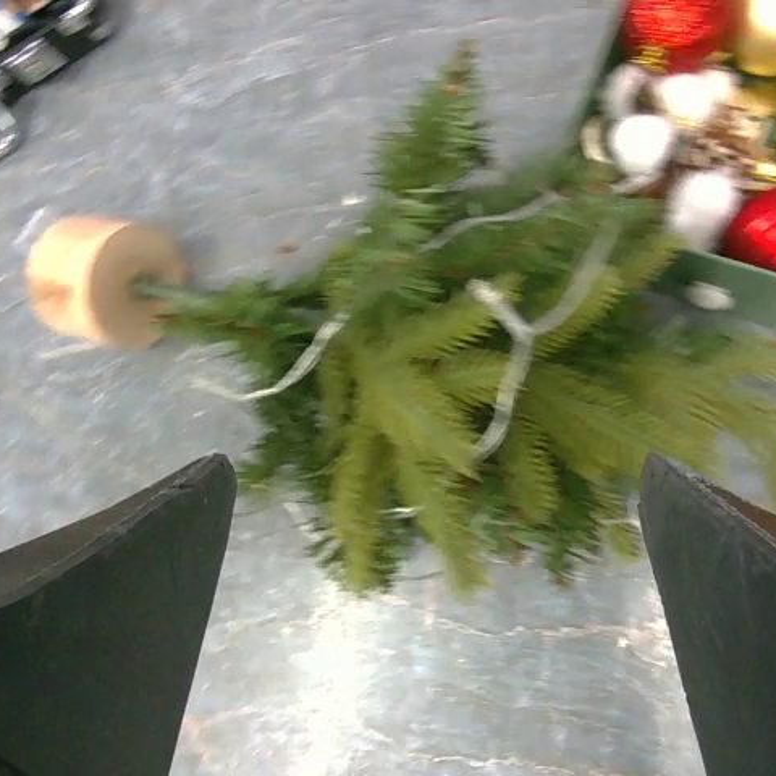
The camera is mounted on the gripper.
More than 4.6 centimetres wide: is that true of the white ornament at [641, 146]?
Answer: no
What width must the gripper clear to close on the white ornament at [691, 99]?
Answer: approx. 2.7 centimetres
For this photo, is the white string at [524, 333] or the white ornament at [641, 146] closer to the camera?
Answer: the white string
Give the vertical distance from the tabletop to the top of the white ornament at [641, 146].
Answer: approx. 6.7 centimetres
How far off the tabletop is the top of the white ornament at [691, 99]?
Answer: approx. 5.1 centimetres
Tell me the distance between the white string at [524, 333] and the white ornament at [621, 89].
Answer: approx. 19.6 centimetres
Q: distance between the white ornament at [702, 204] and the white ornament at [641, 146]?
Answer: approx. 4.0 centimetres
